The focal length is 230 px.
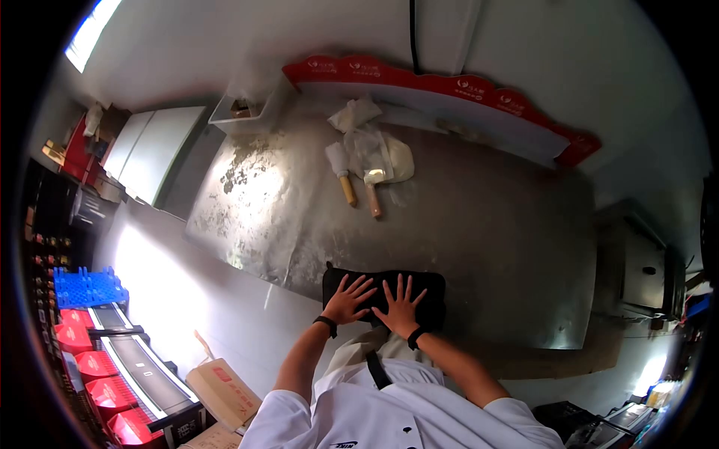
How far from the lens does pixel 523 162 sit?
2.456ft

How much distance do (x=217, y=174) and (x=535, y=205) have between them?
50.95 inches

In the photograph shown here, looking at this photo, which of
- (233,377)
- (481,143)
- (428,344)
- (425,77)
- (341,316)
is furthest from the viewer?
(233,377)

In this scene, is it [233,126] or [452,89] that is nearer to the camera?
[452,89]

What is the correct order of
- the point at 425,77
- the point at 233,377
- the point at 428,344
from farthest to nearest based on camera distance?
1. the point at 233,377
2. the point at 425,77
3. the point at 428,344

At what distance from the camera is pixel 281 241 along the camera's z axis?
0.74m

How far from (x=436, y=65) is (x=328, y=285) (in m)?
0.82

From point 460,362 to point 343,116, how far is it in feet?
2.81

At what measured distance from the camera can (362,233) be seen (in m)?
0.72

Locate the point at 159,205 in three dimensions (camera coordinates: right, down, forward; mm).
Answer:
(-1125, -132, 846)

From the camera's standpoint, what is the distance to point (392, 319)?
0.61 m

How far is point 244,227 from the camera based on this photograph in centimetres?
74.2

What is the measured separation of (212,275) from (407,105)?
5.975 feet

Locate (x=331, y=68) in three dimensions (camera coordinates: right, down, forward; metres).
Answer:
(-0.136, -0.591, 0.684)

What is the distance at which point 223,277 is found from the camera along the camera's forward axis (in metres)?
1.72

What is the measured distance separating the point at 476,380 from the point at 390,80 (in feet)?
2.94

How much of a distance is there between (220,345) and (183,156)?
156.9cm

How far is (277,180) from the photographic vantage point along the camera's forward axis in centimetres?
78.8

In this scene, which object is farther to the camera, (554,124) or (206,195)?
(206,195)

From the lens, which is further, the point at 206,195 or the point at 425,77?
the point at 206,195

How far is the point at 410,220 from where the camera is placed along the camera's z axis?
0.73 meters

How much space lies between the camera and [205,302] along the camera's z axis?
136.3 cm

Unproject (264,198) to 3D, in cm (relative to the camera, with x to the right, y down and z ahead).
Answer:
(-37.4, -11.4, 76.6)
